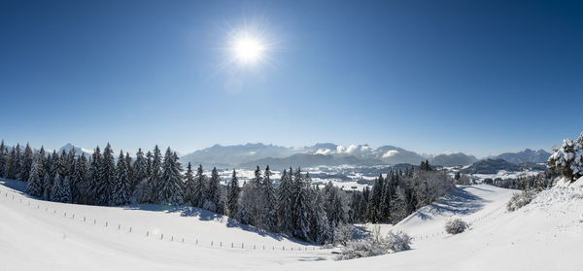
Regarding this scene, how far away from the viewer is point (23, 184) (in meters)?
64.1

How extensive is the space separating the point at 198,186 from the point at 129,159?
22178 millimetres

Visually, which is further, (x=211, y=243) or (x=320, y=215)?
(x=320, y=215)

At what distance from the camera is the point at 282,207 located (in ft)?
163

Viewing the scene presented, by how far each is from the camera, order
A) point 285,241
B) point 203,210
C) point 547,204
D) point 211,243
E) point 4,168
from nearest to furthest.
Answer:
point 547,204 → point 211,243 → point 285,241 → point 203,210 → point 4,168

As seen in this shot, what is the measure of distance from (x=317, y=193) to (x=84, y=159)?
5908cm

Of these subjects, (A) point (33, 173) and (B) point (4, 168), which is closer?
(A) point (33, 173)

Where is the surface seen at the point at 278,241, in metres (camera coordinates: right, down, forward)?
(-2.19, 17.69, 40.78)

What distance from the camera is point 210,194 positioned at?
54.0 meters

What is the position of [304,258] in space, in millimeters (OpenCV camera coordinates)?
(1062, 9992, 19766)

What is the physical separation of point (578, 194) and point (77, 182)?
81188mm

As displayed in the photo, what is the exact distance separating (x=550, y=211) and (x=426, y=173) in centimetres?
6513

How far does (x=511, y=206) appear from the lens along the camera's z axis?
27438 millimetres

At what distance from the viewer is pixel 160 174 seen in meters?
54.4

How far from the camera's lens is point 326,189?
67.1 meters

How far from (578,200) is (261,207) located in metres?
45.3

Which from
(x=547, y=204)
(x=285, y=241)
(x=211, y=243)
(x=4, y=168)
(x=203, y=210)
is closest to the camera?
(x=547, y=204)

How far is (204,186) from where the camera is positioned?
54438 mm

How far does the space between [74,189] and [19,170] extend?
3093 centimetres

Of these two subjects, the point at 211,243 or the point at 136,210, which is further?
the point at 136,210

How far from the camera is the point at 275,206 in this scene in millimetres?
50625

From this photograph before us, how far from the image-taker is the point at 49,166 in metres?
61.7

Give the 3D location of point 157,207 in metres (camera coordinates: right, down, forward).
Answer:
(-27.35, 14.72, 49.97)
